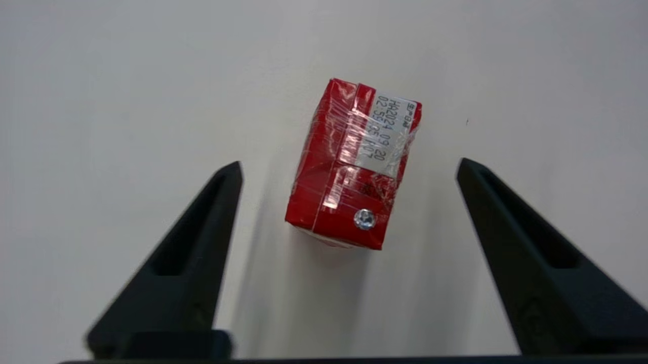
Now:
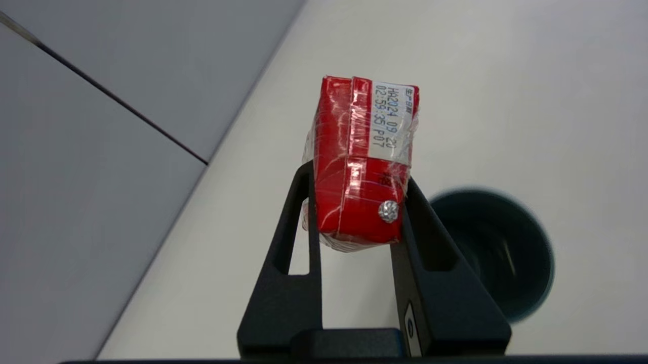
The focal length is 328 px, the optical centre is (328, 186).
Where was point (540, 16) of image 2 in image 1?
[256, 49]
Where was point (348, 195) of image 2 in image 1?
moved
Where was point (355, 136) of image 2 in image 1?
moved
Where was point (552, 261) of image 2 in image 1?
out of view
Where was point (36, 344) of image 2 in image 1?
out of view
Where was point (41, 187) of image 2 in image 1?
out of view
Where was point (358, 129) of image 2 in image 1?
moved
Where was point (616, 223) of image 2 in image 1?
out of view
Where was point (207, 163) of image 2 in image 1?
out of view
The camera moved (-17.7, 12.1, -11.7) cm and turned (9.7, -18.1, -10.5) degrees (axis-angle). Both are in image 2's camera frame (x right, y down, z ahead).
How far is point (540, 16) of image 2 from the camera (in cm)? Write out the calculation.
In image 1: (256, 49)
Lens distortion: small
With the camera's turn undone = (256, 49) rotated by (-9.7, 18.1, 10.5) degrees = (381, 111)
Disparity in x = 381 - 540 = -159 px
Pixels from centre = 381 - 328 = 53 px
Depth = (focal length * move right - pixels from centre * move ahead) / disparity = (328 * (-17.7) - 53 * (-11.7)) / (-159) = (-5805.6 - (-620.1)) / (-159) = -5185.5 / (-159) = 32.6 cm
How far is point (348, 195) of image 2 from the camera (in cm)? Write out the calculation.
In image 1: it moved, so can't triangulate
Depth by eye: about 9.1 cm
